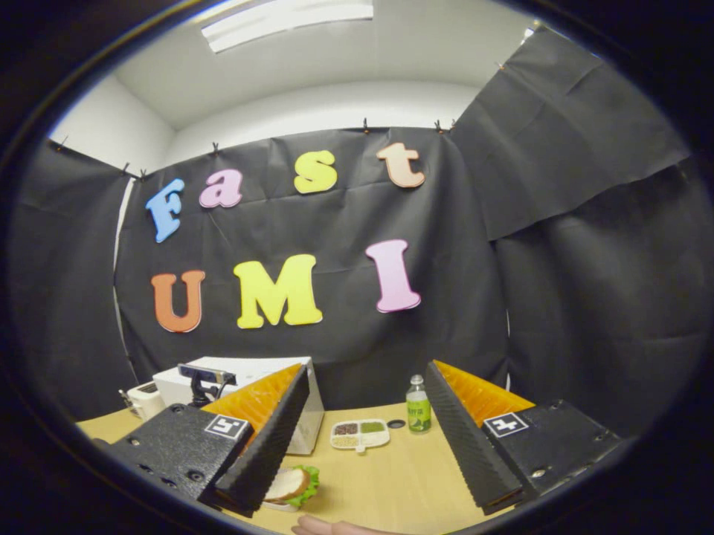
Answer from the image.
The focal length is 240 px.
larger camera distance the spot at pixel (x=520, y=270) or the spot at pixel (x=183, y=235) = The spot at pixel (x=183, y=235)
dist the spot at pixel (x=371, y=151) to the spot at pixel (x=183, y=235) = 1024 millimeters
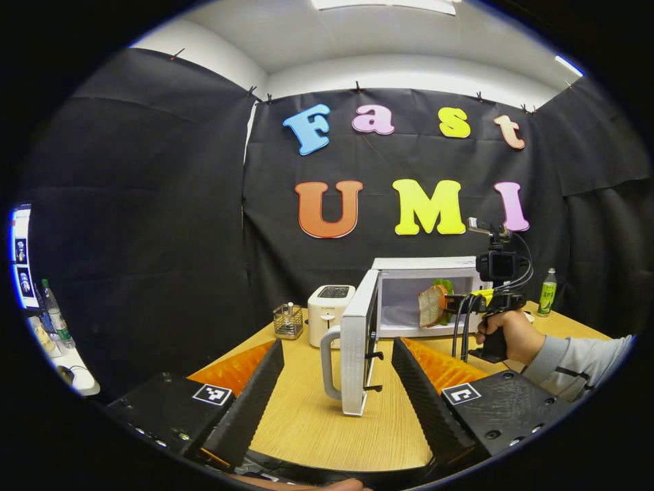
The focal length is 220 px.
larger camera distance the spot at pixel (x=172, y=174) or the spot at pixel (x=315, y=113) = The spot at pixel (x=315, y=113)
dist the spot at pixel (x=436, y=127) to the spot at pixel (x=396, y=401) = 1261 millimeters
